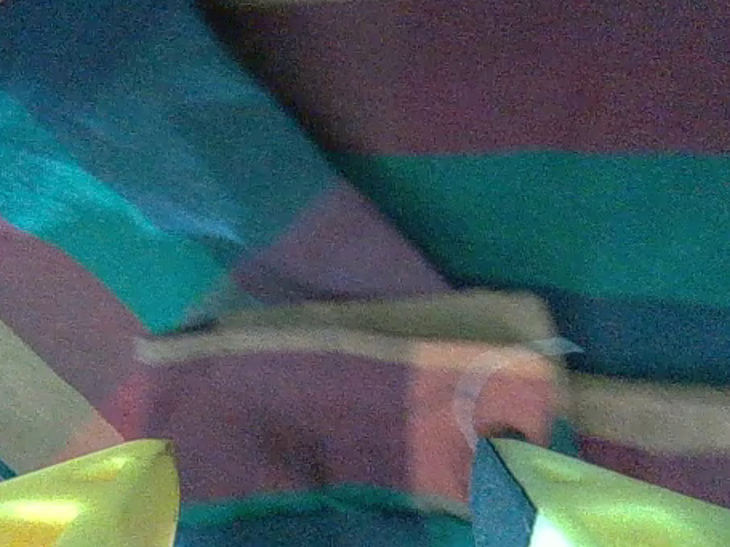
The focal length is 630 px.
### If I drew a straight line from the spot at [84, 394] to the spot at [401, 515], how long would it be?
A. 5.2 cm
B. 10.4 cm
B. 10.4 cm

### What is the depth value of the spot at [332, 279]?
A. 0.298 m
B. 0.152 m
B. 0.152 m

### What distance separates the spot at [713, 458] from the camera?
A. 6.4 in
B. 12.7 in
A. 6.4 in

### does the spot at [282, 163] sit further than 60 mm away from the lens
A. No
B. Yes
B. Yes

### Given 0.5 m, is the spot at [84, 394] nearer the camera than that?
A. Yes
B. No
A. Yes

